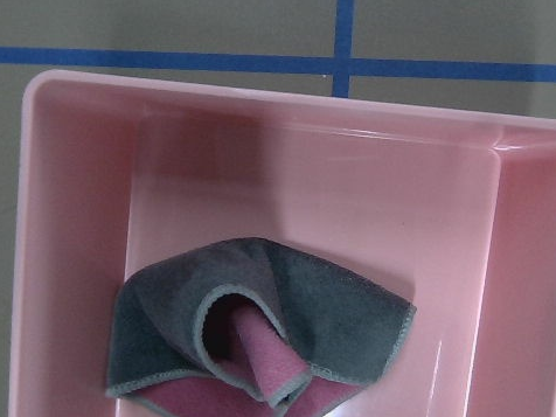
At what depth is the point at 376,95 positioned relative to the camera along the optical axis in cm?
32.1

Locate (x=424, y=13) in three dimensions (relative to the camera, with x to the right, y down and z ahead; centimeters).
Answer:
(8.6, -11.5, 31.2)

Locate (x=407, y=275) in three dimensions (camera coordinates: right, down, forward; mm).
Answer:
(79, 41, 328)

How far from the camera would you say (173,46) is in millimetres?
334

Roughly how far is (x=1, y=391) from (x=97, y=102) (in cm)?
22.1

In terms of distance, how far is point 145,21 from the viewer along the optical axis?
0.334 m

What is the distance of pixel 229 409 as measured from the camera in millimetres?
340

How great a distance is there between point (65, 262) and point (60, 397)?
0.074 meters

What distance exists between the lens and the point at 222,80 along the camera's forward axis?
33.2cm

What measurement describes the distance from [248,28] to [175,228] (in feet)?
0.428

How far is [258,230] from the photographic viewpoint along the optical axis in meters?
0.337

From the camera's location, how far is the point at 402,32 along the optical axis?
315mm

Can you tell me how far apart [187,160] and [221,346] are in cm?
11.4

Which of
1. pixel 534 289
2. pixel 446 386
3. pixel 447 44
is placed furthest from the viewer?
pixel 446 386

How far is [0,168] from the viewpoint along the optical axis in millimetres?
358

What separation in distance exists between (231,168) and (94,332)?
12.5 centimetres

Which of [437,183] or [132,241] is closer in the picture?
[437,183]

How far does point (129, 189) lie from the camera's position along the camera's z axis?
0.340 m

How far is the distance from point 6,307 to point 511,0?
0.371m

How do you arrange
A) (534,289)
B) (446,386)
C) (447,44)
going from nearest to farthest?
(534,289)
(447,44)
(446,386)

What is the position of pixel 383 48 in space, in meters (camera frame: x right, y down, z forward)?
(0.063, -0.095, 0.317)

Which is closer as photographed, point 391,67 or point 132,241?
point 391,67

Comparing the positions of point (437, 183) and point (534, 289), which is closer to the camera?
point (534, 289)
